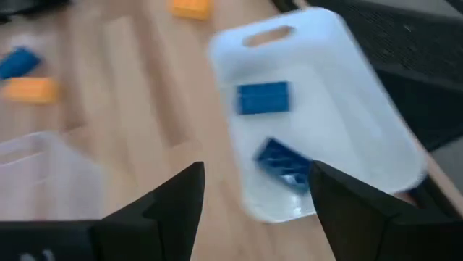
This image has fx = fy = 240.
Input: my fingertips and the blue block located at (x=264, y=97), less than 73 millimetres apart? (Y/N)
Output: N
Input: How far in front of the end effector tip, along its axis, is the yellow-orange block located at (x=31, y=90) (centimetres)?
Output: Along the gripper's pointing direction, the yellow-orange block located at (x=31, y=90) lies ahead of the fingertips by 24.0 centimetres.
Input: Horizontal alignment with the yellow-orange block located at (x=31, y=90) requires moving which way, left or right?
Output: For alignment with the yellow-orange block located at (x=31, y=90), the direction of travel is left.
